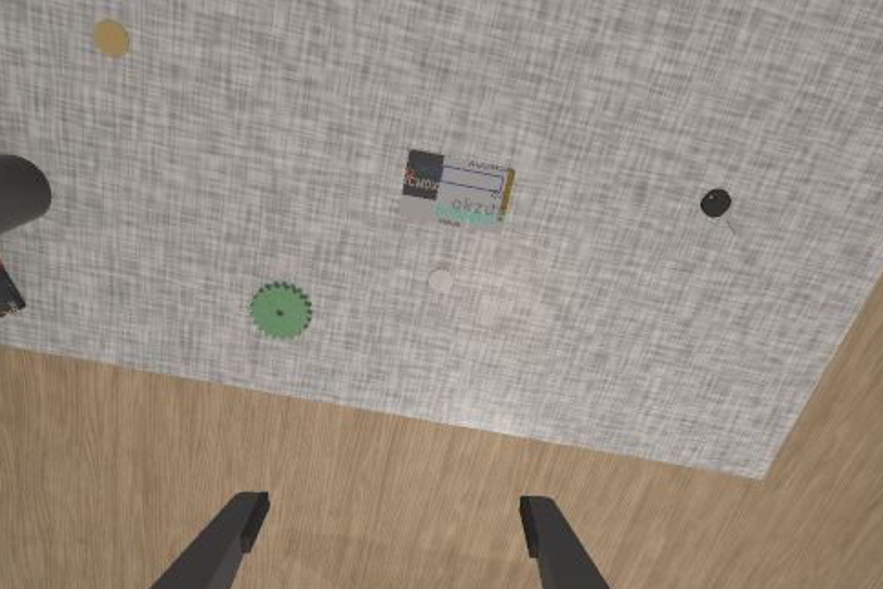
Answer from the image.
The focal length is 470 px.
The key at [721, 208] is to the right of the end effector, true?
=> yes
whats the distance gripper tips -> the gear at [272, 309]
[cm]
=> 30.0cm
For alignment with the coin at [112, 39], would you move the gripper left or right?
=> left
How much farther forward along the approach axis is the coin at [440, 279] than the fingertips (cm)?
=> 27.9cm
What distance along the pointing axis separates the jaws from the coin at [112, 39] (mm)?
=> 266mm
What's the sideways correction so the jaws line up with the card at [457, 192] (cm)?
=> 2.9cm right
